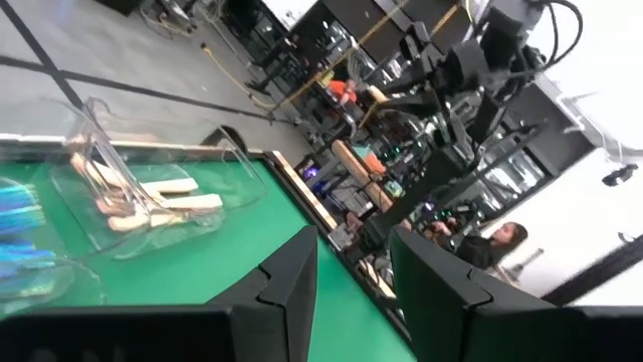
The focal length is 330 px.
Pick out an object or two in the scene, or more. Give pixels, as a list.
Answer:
- person (502,246)

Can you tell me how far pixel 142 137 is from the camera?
1.726 feet

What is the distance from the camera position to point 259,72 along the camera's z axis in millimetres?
4947

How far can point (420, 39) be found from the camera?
490mm

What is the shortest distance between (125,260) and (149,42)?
10.564 ft

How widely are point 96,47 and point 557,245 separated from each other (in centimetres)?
505.4

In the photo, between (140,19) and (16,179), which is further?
(140,19)

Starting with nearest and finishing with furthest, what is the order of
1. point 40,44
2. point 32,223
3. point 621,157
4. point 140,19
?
point 32,223 → point 40,44 → point 140,19 → point 621,157

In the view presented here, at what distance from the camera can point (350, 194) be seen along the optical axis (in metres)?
3.16

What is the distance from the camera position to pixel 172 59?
307.2 centimetres

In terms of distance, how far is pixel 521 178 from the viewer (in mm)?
4435

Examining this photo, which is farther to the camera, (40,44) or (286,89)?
(286,89)

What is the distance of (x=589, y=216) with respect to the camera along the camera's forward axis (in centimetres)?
384.0

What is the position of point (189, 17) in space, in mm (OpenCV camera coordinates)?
(-1573, -1932, 3747)

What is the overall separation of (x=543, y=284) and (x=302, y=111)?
12.689 ft

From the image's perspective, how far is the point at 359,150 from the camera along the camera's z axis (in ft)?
7.83

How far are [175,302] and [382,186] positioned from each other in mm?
1874

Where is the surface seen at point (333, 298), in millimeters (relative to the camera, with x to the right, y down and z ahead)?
(17, 243, 693)
